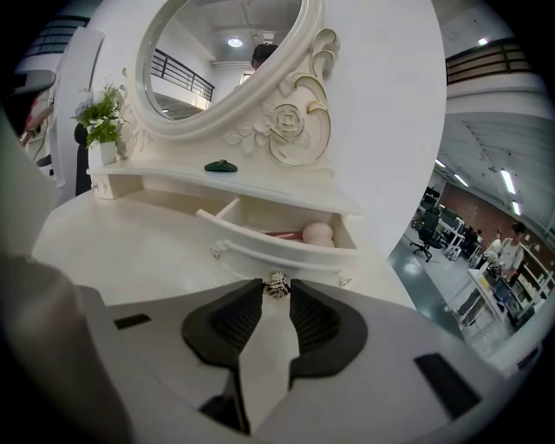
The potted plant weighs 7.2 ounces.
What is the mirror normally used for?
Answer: Seeing your reflection.
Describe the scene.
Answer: A gripper reaches toward the knob of an open drawer on a pale dressing table with an ornate mirror. A potted plant and a small dark green object are on the table's raised shelf. Behind it to the right is a large office space with desks, chairs and people.
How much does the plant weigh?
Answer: The potted plant weighs 7.2 ounces.
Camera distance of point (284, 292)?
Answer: 10.4 centimeters
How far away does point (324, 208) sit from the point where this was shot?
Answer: 14.8 centimeters
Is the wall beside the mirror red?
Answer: No, it's white.
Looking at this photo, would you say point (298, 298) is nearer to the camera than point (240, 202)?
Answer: yes
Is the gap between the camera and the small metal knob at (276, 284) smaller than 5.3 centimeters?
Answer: no
